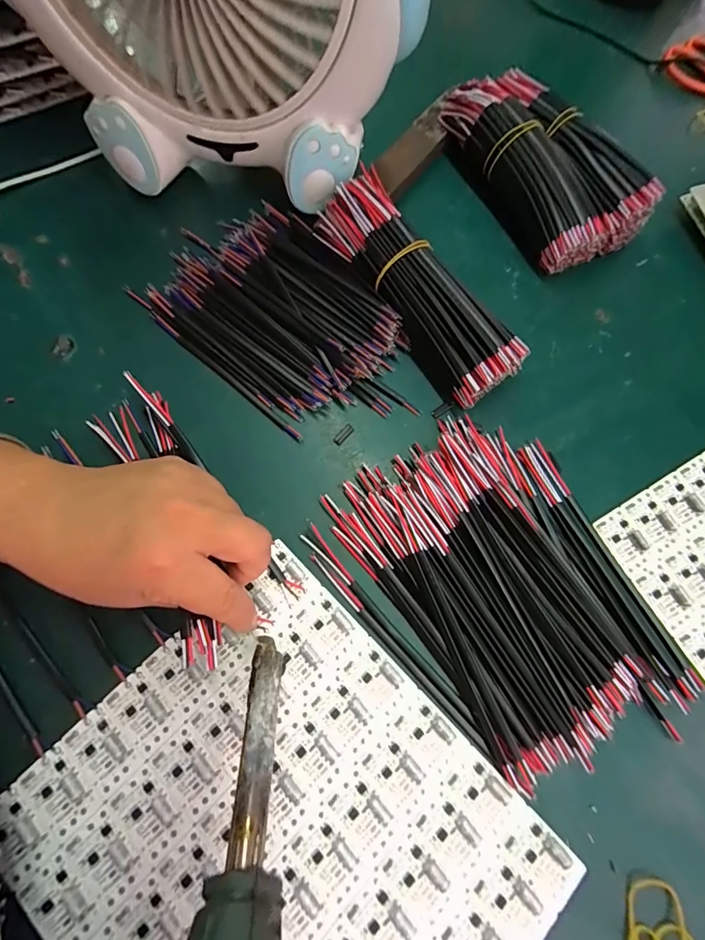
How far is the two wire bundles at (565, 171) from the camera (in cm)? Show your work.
Edges: (479, 78), (613, 252)
True size ≈ 17.7 cm
Size in pixels = √((613 - 479)² + (252 - 78)²) = 220 px
Focal length ≈ 420 px
Distance = focal length · true size / size in pixels = 420 · 17.7 / 220 = 33.8 cm
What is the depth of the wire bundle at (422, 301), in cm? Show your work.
Edges: (334, 193), (498, 385)
True size ≈ 17.9 cm
Size in pixels = √((498 - 334)² + (385 - 193)²) = 253 px
Distance = focal length · true size / size in pixels = 420 · 17.9 / 253 = 29.7 cm
